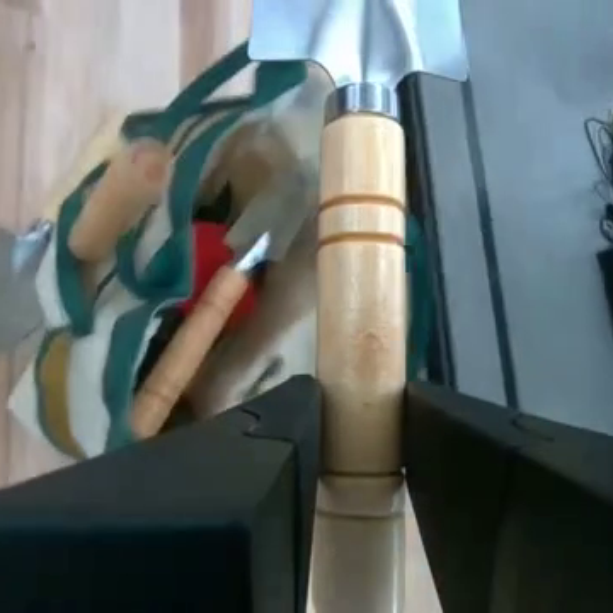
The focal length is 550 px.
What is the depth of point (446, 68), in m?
0.12
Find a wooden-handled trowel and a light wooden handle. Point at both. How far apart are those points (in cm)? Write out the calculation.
Wooden-handled trowel: pixel (373, 41), depth ≈ 10.8 cm
Light wooden handle: pixel (125, 194), depth ≈ 21.9 cm
Gap across the image ≈ 8.6 cm
Depth gap = 21.9 - 10.8 = 11.1 cm
Straight-line distance = √(gap across the image² + depth gap²) = √(8.6² + 11.1²) = 14.0 cm
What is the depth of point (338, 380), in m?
0.10
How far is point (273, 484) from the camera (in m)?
0.05
